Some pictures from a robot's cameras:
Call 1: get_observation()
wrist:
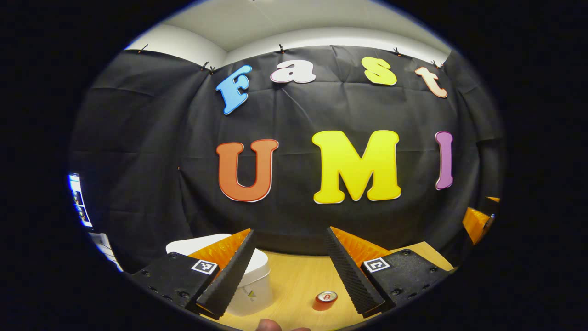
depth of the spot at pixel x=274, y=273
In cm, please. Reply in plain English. Relative to the camera, the spot at pixel x=274, y=273 sits at a depth of 43.2 cm.
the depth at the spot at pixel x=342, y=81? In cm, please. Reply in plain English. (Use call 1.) The distance from the camera to the spot at pixel x=342, y=81 is 52.1 cm.
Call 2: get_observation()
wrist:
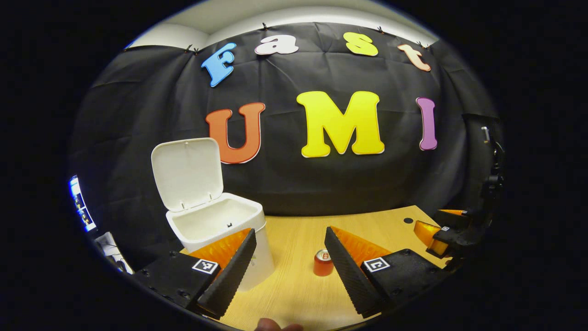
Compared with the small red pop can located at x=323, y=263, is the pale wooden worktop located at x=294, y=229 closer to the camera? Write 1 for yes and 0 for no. 0
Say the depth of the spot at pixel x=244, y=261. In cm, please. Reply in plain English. Looking through the camera, the spot at pixel x=244, y=261 is about 9.5 cm away.
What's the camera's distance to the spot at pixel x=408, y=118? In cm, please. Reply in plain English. The spot at pixel x=408, y=118 appears at a camera distance of 44.5 cm.
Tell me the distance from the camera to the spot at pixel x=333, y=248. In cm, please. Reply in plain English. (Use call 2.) The estimated depth of the spot at pixel x=333, y=248 from the camera is 11.1 cm.
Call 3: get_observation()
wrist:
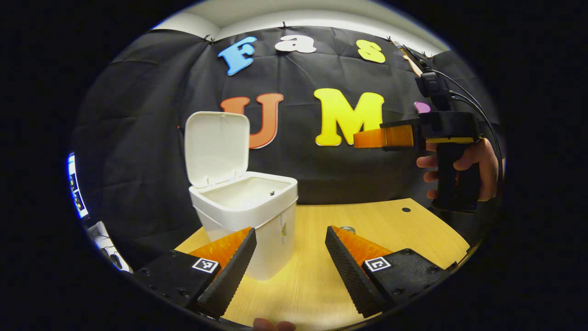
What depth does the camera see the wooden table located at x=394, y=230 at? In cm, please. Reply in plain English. The distance between the lens and the wooden table located at x=394, y=230 is 43.4 cm.
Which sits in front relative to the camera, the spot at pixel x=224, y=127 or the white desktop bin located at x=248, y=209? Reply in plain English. The spot at pixel x=224, y=127 and the white desktop bin located at x=248, y=209 differ in depth, and the closer of them is the white desktop bin located at x=248, y=209.
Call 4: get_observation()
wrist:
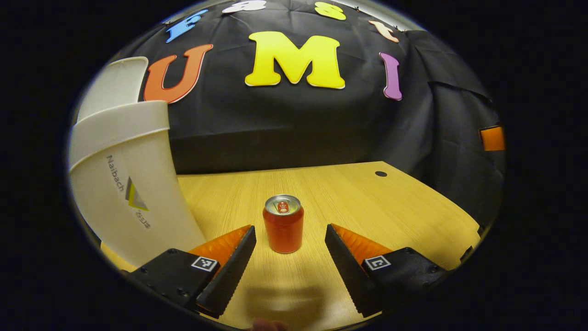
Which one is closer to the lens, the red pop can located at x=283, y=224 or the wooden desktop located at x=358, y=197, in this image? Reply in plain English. Of the red pop can located at x=283, y=224 and the wooden desktop located at x=358, y=197, nearest the camera position is the red pop can.
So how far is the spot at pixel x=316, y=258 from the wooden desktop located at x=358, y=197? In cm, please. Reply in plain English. A string stretched from the spot at pixel x=316, y=258 to the wooden desktop located at x=358, y=197 would measure 23.5 cm.
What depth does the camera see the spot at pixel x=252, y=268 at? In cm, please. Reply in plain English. The picture puts the spot at pixel x=252, y=268 at a depth of 17.6 cm.
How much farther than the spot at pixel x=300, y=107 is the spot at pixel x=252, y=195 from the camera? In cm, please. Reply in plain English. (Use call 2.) The range offset of the spot at pixel x=252, y=195 beyond the spot at pixel x=300, y=107 is 10.6 cm.
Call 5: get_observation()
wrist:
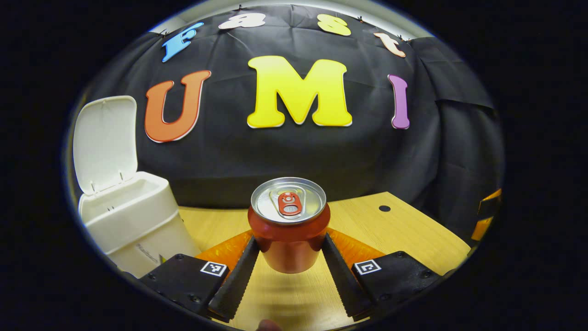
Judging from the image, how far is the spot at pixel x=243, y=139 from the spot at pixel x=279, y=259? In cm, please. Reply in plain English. The spot at pixel x=243, y=139 and the spot at pixel x=279, y=259 are 38.4 cm apart.
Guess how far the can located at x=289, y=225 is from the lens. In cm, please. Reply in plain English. Seen from the camera, the can located at x=289, y=225 lies at a depth of 8.2 cm.
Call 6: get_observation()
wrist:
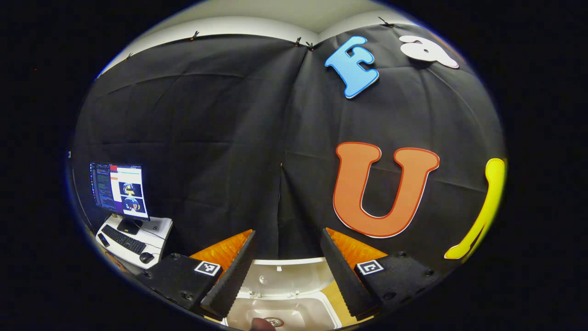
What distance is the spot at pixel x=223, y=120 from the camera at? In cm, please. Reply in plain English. The picture puts the spot at pixel x=223, y=120 at a depth of 55.9 cm.
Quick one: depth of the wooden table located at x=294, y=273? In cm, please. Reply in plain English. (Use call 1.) The camera depth at the wooden table located at x=294, y=273 is 43.7 cm.
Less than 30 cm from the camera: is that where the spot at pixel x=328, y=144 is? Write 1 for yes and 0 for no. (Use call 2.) 0
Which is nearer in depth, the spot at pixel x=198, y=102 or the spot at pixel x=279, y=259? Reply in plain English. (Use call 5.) When the spot at pixel x=198, y=102 and the spot at pixel x=279, y=259 are compared by distance to the camera, the closer is the spot at pixel x=279, y=259.
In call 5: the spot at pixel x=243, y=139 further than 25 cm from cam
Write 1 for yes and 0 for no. 1
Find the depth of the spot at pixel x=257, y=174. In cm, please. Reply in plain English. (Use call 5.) The spot at pixel x=257, y=174 appears at a camera distance of 45.0 cm.
